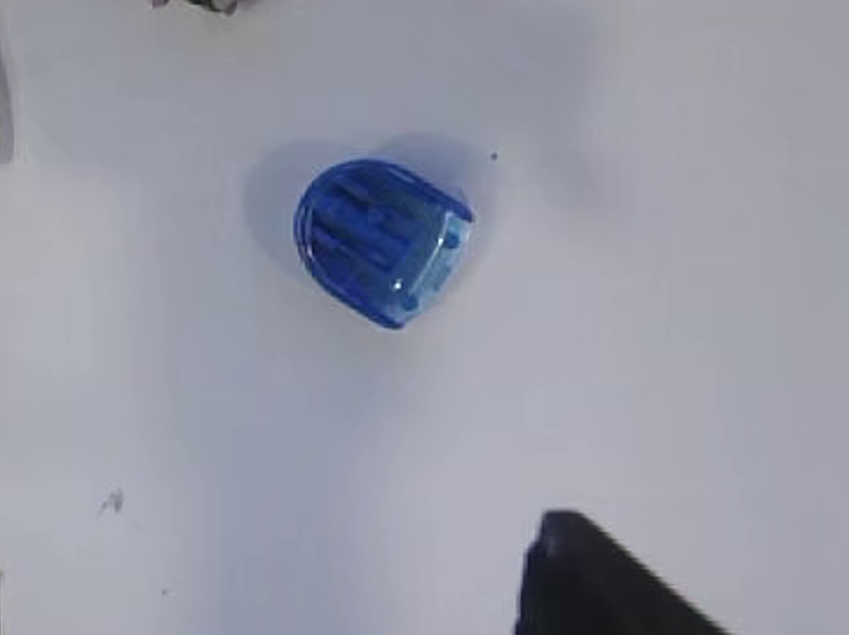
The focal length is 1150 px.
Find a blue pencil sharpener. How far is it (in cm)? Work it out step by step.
Location: (378, 233)
Edges: (306, 195), (447, 279)
Size in the image = sqrt((447 - 306)**2 + (279 - 195)**2) = 164 px
Real size ~ 4.0 cm
Depth = focal length * real size / size in the image = 1150 * 4.0 / 164 = 28.0 cm
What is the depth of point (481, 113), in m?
0.288
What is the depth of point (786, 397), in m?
0.283
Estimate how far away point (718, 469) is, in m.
0.288
